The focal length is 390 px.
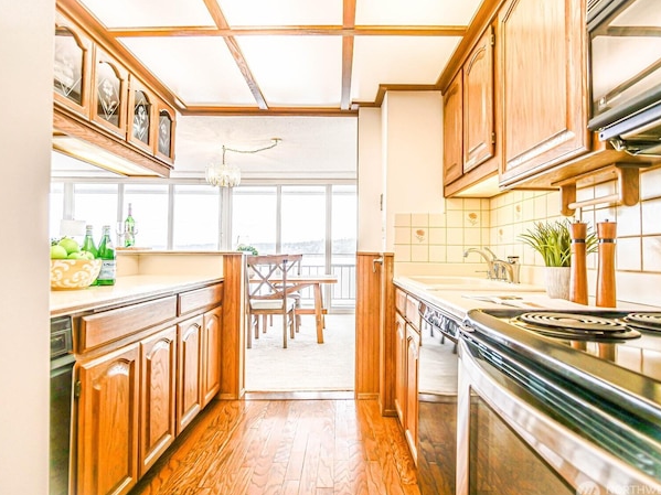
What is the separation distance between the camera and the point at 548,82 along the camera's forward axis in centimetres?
120

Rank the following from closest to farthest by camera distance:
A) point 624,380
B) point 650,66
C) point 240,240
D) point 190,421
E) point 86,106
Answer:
point 624,380
point 650,66
point 86,106
point 190,421
point 240,240

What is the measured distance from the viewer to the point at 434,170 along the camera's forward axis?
2540 millimetres

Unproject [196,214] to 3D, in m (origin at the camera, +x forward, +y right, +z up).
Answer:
(6.25, -2.14, 0.53)

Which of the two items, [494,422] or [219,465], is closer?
[494,422]

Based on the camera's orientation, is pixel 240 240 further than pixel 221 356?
Yes

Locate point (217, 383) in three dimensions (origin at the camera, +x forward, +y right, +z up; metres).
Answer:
(2.57, -0.74, -0.89)

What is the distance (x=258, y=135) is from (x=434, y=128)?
80.4 inches

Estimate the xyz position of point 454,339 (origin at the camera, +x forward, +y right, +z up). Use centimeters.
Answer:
(113, 36, -27)

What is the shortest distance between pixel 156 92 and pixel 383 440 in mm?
2523

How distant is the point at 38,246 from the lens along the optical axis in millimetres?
693

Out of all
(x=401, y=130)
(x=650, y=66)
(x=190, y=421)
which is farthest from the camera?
(x=401, y=130)

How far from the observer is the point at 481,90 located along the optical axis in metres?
1.81

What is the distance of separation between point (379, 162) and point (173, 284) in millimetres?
1669

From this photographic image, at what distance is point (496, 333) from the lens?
0.79 meters

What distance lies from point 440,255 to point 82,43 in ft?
7.19

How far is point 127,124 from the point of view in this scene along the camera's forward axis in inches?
81.9

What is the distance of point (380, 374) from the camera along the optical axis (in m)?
2.53

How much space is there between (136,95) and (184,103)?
0.63 m

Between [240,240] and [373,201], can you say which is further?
[240,240]

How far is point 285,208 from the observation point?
20.4 ft

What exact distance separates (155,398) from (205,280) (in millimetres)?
790

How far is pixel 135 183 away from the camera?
20.5 feet
